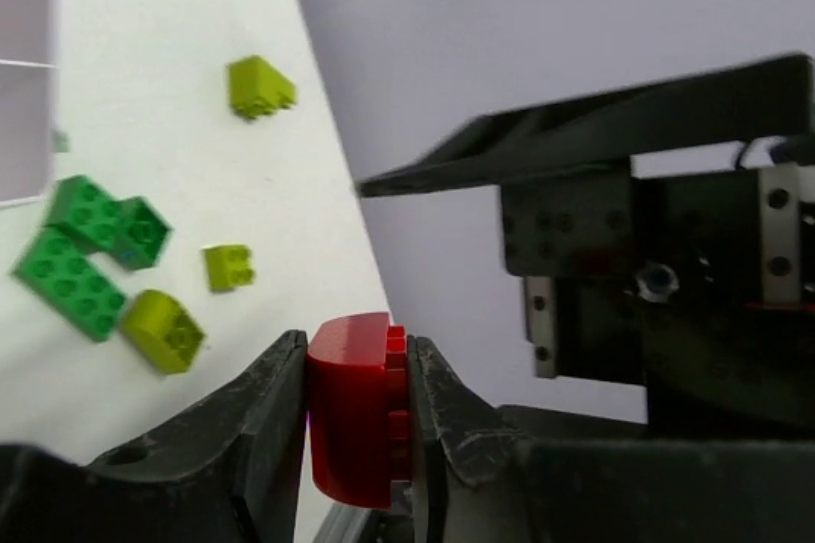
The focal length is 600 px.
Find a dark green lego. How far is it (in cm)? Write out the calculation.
Pixel: (54, 270)
Edges: (30, 247), (116, 319)
Span in pixels = sqrt((116 - 30)^2 + (319 - 247)^2) = 112 px
Actual span: about 6.2 cm
Depth = focal length * actual span / span in pixels = 600 * 6.2 / 112 = 33.2 cm
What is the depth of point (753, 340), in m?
0.18
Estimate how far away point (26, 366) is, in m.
0.30
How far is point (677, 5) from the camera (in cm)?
62.6
